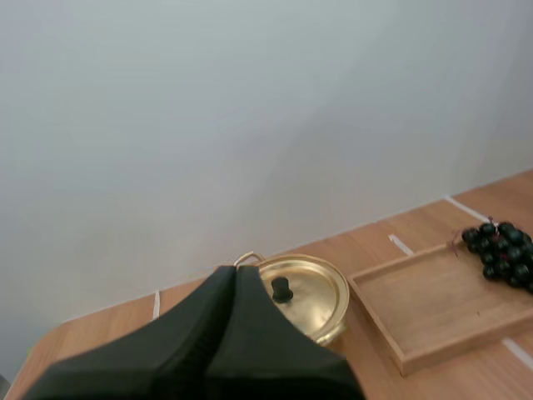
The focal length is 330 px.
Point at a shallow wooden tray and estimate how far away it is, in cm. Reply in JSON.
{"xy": [430, 302], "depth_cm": 44.5}
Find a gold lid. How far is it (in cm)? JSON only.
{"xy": [315, 299], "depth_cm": 41.1}
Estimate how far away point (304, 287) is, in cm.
43.2
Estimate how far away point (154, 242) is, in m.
0.572
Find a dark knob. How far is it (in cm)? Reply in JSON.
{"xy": [281, 295], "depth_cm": 41.1}
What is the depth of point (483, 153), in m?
0.655
